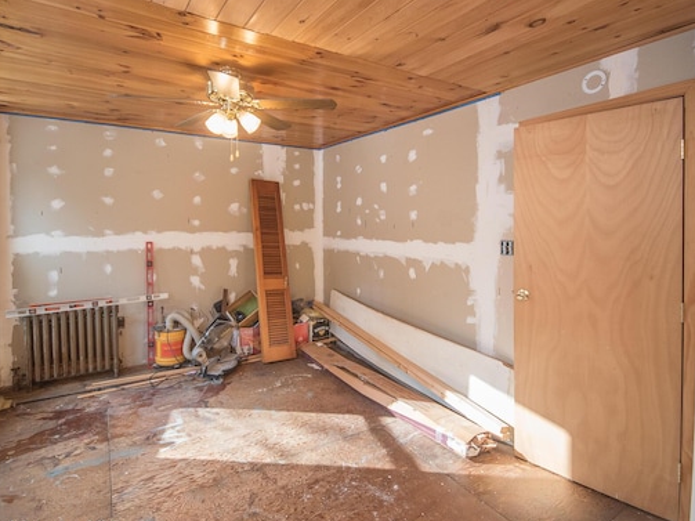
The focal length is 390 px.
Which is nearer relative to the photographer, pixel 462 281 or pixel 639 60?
pixel 639 60

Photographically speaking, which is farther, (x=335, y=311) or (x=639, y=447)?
(x=335, y=311)

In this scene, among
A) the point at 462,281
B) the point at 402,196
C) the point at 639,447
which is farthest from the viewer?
the point at 402,196

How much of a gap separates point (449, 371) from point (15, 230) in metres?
3.91

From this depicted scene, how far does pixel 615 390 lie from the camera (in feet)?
7.19

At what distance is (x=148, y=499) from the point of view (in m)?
2.02

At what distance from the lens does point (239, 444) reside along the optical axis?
2.56 meters

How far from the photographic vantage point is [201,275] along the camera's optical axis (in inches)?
165

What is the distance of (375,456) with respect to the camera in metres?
2.48

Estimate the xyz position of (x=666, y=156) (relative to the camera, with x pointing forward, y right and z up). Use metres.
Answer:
(1.99, 1.51, 0.50)

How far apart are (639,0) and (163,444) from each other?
3429 mm

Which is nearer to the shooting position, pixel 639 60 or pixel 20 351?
pixel 639 60

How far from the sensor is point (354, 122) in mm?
3713

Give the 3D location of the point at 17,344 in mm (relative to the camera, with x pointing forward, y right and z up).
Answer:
(3289, -2954, -753)

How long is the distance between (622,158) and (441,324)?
1.81 metres

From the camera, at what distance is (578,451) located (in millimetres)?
2330

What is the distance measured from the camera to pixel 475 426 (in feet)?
9.06

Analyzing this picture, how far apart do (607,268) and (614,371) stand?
545 mm

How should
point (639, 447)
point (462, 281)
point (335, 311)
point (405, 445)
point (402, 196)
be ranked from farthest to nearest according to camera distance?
point (335, 311), point (402, 196), point (462, 281), point (405, 445), point (639, 447)

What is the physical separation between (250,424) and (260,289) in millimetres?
1624

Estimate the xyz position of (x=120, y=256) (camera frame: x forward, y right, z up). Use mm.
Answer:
(3745, -2266, 42)

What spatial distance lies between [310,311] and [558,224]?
300 centimetres

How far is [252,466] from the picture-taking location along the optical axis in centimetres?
233
